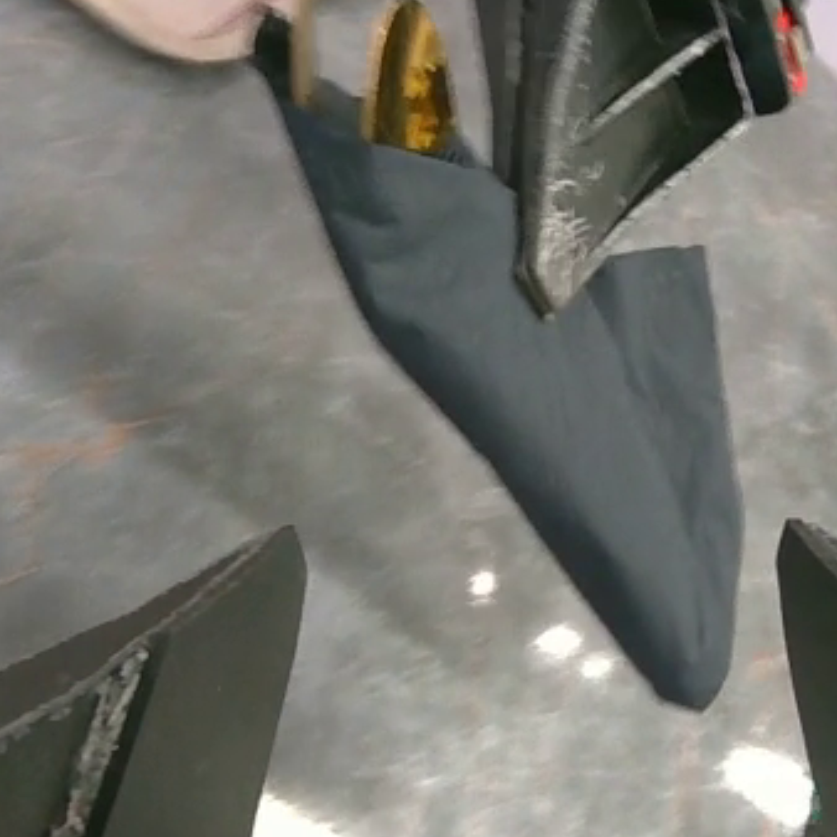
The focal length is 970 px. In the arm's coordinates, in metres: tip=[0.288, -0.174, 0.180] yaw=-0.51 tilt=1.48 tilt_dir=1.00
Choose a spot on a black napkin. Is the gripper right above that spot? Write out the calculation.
Black napkin: at (593, 404)
Spot straight below the gripper: (228, 784)
Error right in the picture ≈ 0.033 m
Error up in the picture ≈ 0.057 m
Picture right, in the arm's axes = (cos(yaw), sin(yaw)) = (cos(-0.51), sin(-0.51)) = (0.873, -0.488)
Picture up, in the arm's axes = (-sin(yaw), cos(yaw)) = (0.488, 0.873)
Move = error right * picture right + error up * picture up = 0.033 * (0.873, -0.488) + 0.057 * (0.488, 0.873) = (0.057, 0.034) m
Target = tip + move = (0.288, -0.174) + (0.057, 0.034) = (0.345, -0.140) m
Length of the move = sqrt(0.057^2 + 0.034^2) = 0.066 m
Lined up (within 0.02 m)? 0.066 >= 0.02, so no
